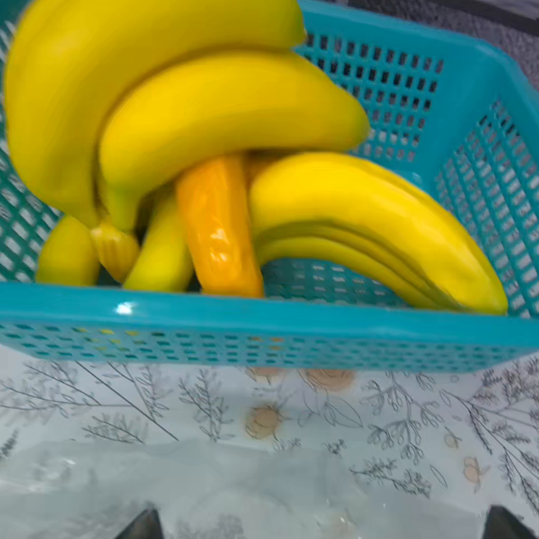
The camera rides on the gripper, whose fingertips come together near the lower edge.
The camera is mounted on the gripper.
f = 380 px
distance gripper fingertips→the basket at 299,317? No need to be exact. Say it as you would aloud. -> six centimetres
